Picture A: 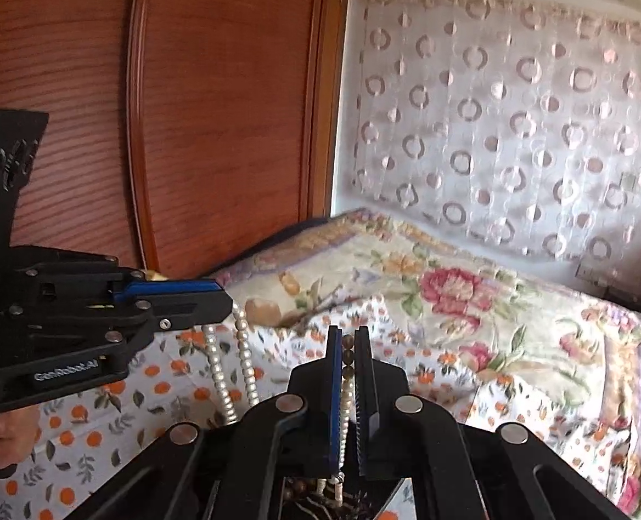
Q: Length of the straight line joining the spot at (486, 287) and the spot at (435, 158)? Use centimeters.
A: 111.4
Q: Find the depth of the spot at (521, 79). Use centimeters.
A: 139.8
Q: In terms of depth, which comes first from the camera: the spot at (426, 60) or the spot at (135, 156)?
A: spot at (135, 156)
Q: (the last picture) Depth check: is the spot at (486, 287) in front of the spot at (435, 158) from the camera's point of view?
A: yes
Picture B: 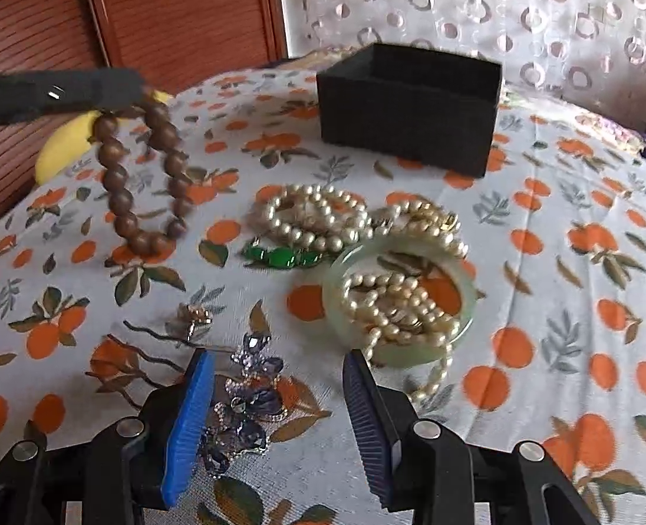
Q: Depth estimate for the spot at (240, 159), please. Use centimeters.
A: 26.4
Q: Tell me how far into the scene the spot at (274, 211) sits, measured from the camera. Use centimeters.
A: 20.9
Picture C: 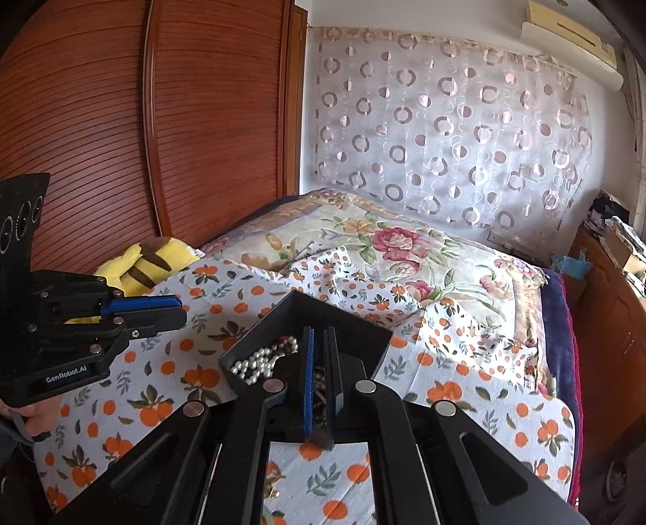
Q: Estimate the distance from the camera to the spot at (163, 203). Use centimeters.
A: 76.7
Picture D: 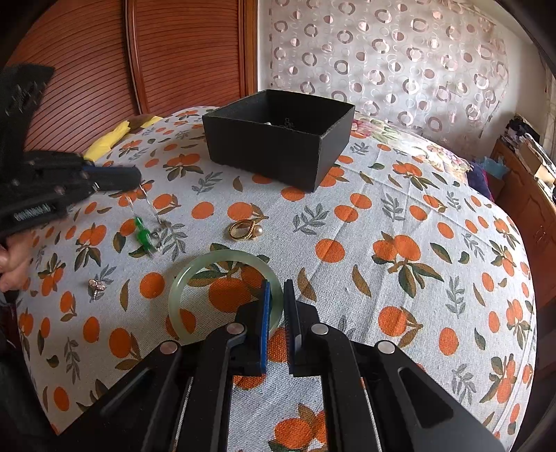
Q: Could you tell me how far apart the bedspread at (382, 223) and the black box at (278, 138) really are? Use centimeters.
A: 11.2
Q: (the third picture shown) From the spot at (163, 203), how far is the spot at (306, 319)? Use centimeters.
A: 77.2
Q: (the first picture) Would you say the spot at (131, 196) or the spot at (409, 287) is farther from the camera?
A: spot at (409, 287)
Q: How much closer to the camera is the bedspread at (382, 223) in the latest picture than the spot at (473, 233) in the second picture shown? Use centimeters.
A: 2.6
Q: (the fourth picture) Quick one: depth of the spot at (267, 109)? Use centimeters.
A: 26.1
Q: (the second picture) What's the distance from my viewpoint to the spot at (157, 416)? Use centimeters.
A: 7.5
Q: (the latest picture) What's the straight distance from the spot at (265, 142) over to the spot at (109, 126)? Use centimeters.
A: 85.5
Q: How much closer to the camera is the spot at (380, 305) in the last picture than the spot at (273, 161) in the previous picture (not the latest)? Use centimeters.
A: 110.8
